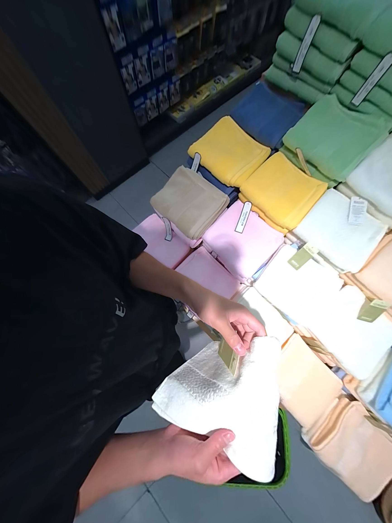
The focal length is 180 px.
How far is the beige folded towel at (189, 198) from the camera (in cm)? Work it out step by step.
Edge pixels: (166, 183), (214, 222)
Actual size ≈ 19.4 cm
Size in the image = √((214 - 166)² + (222 - 183)²) = 62 px
Distance = focal length × actual size / size in the image = 180 × 19.4 / 62 = 56.3 cm
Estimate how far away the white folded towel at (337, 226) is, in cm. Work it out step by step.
Edge pixels: (311, 208), (370, 255)
Actual size ≈ 21.4 cm
Size in the image = √((370 - 311)² + (255 - 208)²) = 75 px
Distance = focal length × actual size / size in the image = 180 × 21.4 / 75 = 51.4 cm
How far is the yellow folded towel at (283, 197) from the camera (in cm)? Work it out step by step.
Edge pixels: (255, 170), (307, 213)
Actual size ≈ 21.0 cm
Size in the image = √((307 - 255)² + (213 - 170)²) = 67 px
Distance = focal length × actual size / size in the image = 180 × 21.0 / 67 = 56.4 cm
